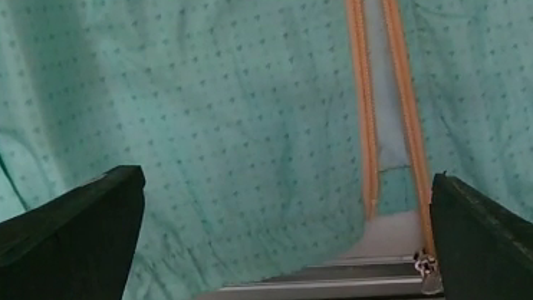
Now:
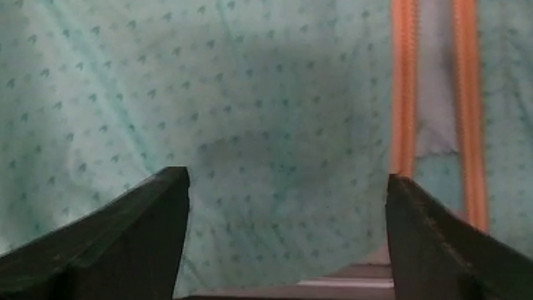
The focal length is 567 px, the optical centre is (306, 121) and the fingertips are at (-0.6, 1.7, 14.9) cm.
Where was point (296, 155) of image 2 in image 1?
[296, 172]
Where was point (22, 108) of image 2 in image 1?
[104, 151]
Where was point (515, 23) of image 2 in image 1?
[433, 70]
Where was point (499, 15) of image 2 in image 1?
[423, 65]
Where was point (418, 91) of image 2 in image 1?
[376, 122]
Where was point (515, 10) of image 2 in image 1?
[432, 61]
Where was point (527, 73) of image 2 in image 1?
[446, 102]
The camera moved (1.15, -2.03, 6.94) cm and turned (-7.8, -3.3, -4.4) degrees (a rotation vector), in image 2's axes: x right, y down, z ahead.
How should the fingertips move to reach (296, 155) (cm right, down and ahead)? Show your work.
In image 1: (296, 172)
Lens distortion: small
Corrected for the turn = (296, 172) rotated by (7.8, 3.3, 4.4) degrees = (328, 95)
Shift in y = 95 − 155 = -60 px
Pixels from centre = 95 − 121 = -26 px
Depth = (focal length × move down − pixels from centre × move ahead) ÷ shift = (567 × (-2.03) − (-26) × 6.94) ÷ (-60) = (-1151.01 − (-180.44)) ÷ (-60) = -970.57 ÷ (-60) = 16.2 cm
Right of the camera = (x − centre x) × depth ÷ focal length = (296 − 306) × 16.2 ÷ 567 = -0.3 cm
Down from the camera = (y − centre y) × depth ÷ focal length = (155 − 121) × 16.2 ÷ 567 = 1.0 cm
Offset = (right, down, depth) − fingertips = (-0.3, 1.0, 16.2) − (-0.6, 1.7, 14.9) = (0.3, -0.7, 1.3) cm
If I closed now, would that point be between the fingertips? maybe
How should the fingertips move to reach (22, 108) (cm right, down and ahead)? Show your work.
In image 1: (104, 151)
Lens distortion: small
Corrected for the turn = (104, 151) rotated by (7.8, 3.3, 4.4) degrees = (141, 60)
Shift in x = 141 − 22 = 119 px
Pixels from centre = 141 − 306 = -165 px
Depth = (focal length × move right − pixels from centre × move ahead) ÷ shift = (567 × 1.15 − (-165) × 6.94) ÷ 119 = (652.05 − (-1145.1)) ÷ 119 = 1797.15 ÷ 119 = 15.1 cm
Right of the camera = (x − centre x) × depth ÷ focal length = (22 − 306) × 15.1 ÷ 567 = -7.6 cm
Down from the camera = (y − centre y) × depth ÷ focal length = (108 − 121) × 15.1 ÷ 567 = -0.3 cm
Offset = (right, down, depth) − fingertips = (-7.6, -0.3, 15.1) − (-0.6, 1.7, 14.9) = (-7.0, -2.0, 0.2) cm
If I closed now, would that point be between the fingertips? no
